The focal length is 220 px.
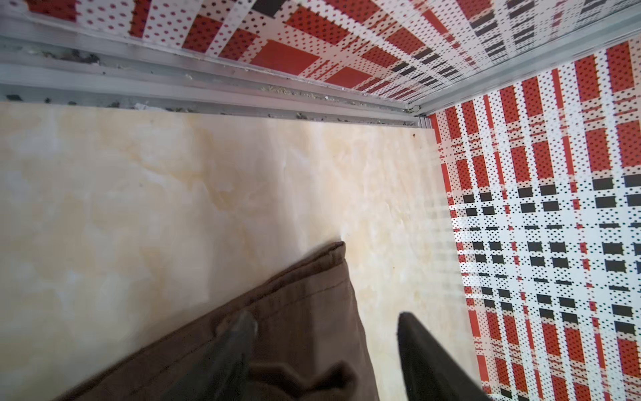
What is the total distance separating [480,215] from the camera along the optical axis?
0.530 meters

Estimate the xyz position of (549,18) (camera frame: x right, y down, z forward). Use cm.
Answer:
(29.7, -22.2, 29.6)

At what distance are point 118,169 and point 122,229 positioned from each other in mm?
29

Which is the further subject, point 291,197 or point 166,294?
point 291,197

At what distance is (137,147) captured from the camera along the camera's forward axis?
12.4 centimetres

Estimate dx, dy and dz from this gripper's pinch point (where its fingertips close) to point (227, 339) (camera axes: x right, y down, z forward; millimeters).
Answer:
(-33, -5, -18)

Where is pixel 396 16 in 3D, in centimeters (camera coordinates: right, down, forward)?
(7.1, -16.6, 21.9)

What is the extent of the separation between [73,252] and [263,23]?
0.190 m

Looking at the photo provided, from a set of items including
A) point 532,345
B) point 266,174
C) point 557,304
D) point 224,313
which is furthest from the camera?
point 532,345

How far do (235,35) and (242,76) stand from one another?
4.0cm

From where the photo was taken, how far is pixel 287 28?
199 millimetres

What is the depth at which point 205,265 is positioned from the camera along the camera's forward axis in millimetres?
141

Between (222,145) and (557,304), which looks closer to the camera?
(222,145)

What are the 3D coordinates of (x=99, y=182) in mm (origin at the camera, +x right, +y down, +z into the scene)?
(-112, -7, 111)

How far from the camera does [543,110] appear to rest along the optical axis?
0.420m

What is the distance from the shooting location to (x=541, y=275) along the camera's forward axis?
0.478 m

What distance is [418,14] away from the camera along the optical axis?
0.224m

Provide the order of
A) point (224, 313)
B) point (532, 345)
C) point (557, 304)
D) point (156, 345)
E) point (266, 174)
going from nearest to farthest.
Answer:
1. point (156, 345)
2. point (224, 313)
3. point (266, 174)
4. point (557, 304)
5. point (532, 345)

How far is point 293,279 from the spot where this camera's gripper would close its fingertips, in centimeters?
9.3

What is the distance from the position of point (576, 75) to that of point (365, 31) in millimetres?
422

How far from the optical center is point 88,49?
0.152m

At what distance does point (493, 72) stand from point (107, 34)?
55.8cm

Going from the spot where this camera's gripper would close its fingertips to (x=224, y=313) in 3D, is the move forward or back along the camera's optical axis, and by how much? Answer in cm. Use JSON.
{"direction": "forward", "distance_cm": 4.7}

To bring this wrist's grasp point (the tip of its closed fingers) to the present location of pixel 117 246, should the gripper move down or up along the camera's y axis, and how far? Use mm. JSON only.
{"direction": "up", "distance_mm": 28}

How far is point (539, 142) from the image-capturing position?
1.422ft

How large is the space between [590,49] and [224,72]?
551 millimetres

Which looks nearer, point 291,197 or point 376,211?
point 291,197
